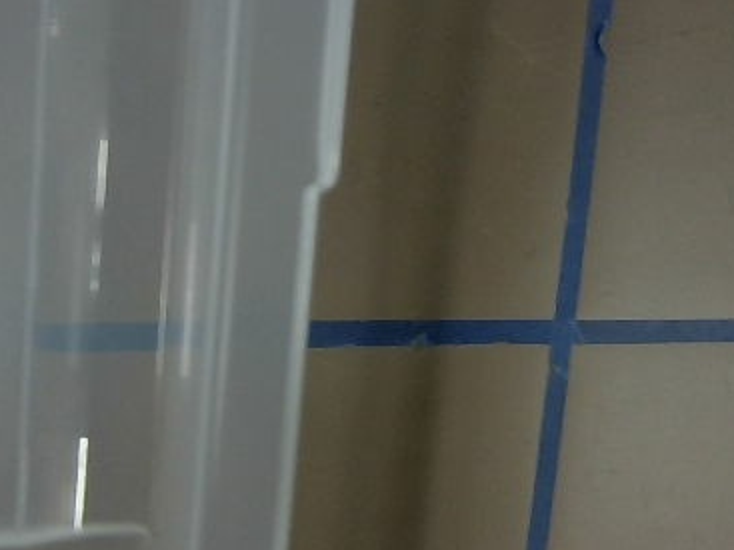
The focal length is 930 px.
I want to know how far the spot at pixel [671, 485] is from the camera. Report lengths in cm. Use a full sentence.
Along the camera's viewing axis, the spot at pixel [671, 485] is 39.7 cm out.
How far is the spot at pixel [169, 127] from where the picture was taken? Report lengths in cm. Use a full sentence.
Along the camera's viewing axis, the spot at pixel [169, 127] is 29.6 cm out.
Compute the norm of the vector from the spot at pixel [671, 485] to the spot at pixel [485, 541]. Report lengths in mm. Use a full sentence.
Between the spot at pixel [671, 485] and the spot at pixel [485, 541], the distance is 88 mm.
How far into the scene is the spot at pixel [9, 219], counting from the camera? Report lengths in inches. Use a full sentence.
From the lens, the spot at pixel [9, 219] is about 11.2 in away.
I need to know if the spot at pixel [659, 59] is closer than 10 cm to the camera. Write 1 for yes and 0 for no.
0
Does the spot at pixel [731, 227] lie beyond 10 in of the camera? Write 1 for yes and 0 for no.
1
